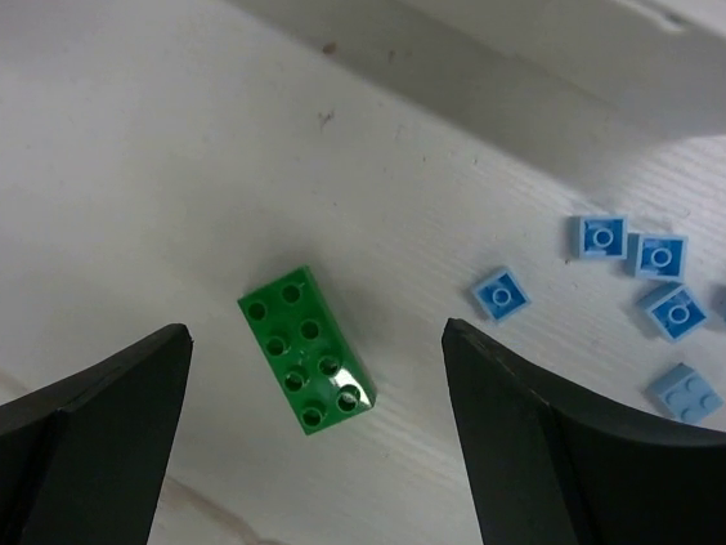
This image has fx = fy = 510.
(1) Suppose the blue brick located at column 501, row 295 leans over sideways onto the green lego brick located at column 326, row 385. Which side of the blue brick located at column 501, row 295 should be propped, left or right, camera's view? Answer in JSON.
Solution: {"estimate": "left"}
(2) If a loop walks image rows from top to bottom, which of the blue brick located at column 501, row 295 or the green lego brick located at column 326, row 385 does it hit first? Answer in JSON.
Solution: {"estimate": "the blue brick"}
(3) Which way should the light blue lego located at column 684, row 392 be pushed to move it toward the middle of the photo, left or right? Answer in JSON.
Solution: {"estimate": "left"}
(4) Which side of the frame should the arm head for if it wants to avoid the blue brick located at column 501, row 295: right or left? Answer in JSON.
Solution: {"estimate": "left"}
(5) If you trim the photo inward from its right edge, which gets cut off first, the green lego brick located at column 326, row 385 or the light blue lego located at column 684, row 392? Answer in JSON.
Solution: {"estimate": "the light blue lego"}
